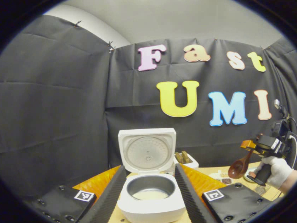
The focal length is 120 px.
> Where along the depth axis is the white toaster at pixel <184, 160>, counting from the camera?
62.6 cm
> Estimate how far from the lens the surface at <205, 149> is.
82.7 cm
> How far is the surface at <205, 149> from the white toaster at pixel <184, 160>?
33.0 cm
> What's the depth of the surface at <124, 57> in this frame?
114.1 cm
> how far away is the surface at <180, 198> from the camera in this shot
28.1 cm
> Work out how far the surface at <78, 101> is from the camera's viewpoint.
79.7 cm
